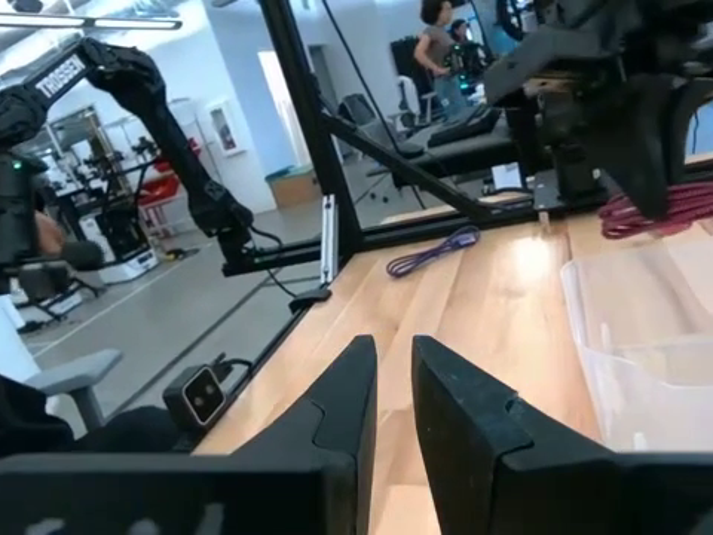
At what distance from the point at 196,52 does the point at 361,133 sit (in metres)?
5.103

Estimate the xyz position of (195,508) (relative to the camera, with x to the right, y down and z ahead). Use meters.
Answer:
(-0.012, 0.018, 0.035)

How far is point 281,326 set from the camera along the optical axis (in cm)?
64.5

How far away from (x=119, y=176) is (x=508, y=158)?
4600 mm

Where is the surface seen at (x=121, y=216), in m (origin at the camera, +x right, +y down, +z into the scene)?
(-2.400, -0.523, 4.877)

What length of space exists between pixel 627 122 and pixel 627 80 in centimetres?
2.2

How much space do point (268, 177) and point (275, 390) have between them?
505.4 centimetres

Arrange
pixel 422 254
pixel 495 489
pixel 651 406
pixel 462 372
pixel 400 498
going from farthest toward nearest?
1. pixel 422 254
2. pixel 400 498
3. pixel 651 406
4. pixel 462 372
5. pixel 495 489

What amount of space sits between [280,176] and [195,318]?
7.594ft

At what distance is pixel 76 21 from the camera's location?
4302 millimetres

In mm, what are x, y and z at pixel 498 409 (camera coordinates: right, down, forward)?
(21, 21, 70)

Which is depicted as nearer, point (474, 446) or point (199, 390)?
point (474, 446)

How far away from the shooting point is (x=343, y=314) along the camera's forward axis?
611 mm

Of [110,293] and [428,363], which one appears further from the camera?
[110,293]

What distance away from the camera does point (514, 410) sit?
70 millimetres

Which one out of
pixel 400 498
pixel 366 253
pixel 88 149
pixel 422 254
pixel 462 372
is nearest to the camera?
pixel 462 372

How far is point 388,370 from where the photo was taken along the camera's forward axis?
46.0 centimetres

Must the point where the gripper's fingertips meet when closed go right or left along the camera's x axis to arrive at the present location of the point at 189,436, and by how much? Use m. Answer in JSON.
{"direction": "left", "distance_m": 0.166}

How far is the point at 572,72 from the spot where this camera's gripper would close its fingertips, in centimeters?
20.7

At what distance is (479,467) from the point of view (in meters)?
0.068

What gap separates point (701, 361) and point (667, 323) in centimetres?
6.2

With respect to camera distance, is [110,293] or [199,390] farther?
[110,293]

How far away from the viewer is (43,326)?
4393mm

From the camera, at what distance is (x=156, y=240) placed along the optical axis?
5.248 meters

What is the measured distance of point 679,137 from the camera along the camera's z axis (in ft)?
0.924

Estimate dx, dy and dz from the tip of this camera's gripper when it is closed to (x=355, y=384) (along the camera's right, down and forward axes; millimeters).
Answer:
(-10, 0, -30)

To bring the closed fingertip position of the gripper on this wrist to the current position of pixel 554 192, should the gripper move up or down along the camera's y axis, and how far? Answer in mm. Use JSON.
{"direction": "up", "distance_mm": 132}
